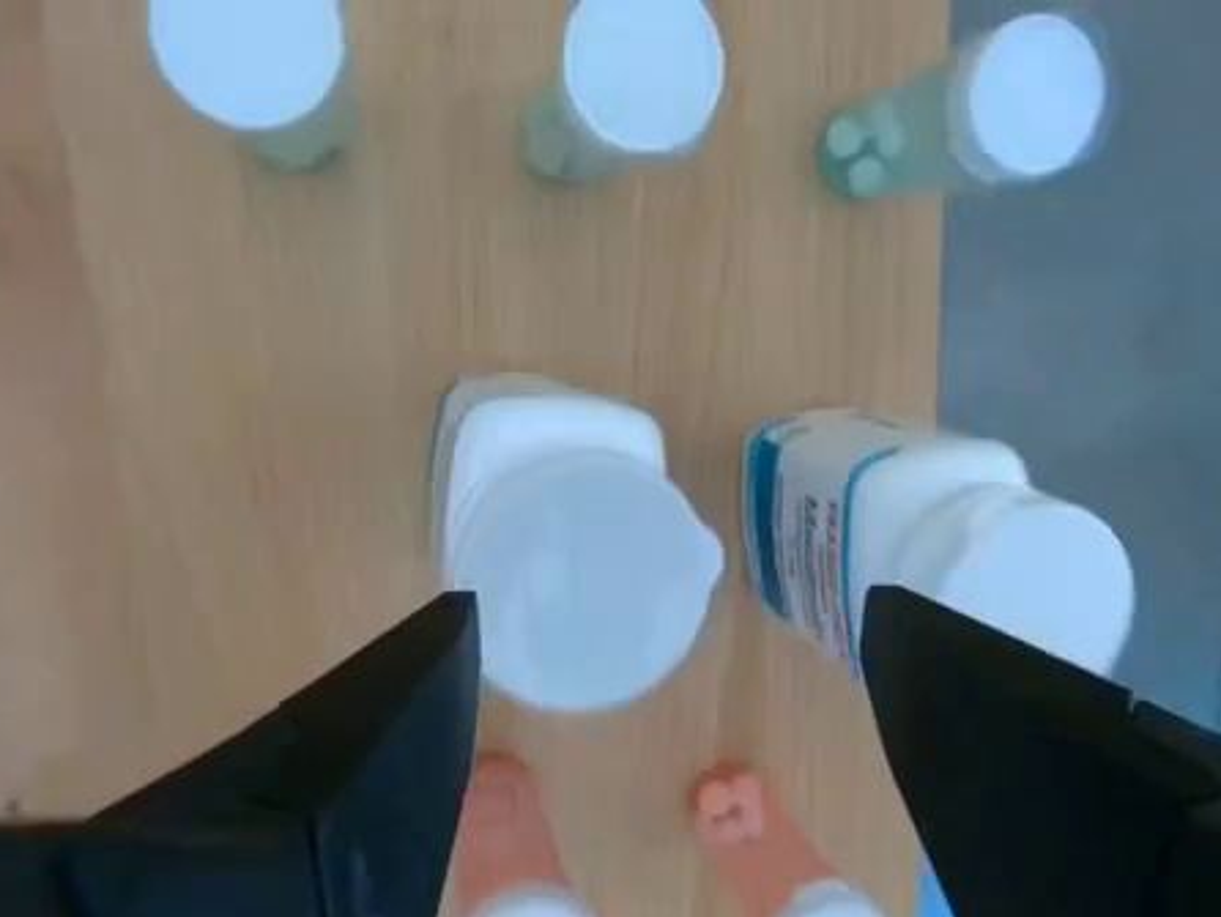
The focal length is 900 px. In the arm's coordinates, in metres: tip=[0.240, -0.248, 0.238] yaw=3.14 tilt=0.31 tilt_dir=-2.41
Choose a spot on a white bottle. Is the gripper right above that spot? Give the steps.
White bottle: pixel (565, 559)
Spot straight below the gripper: (637, 610)
Gap right in the picture ≈ -0.010 m
Gap up in the picture ≈ 0.007 m
Picture right, in the arm's axes = (cos(yaw), sin(yaw)) = (cos(3.14), sin(3.14)) = (-1.000, 0.002)
Picture up, in the arm's axes = (-sin(yaw), cos(yaw)) = (-0.002, -1.000)
Move = gap right × picture right + gap up × picture up = -0.010 × (-1.000, 0.002) + 0.007 × (-0.002, -1.000) = (0.010, -0.007) m
New position = tip + move = (0.240, -0.248) + (0.010, -0.007) = (0.250, -0.255) m
Distance to move = √(0.010² + (-0.007)²) = 0.012 m
Lined up (within 0.02 m)? 0.012 < 0.02, so yes
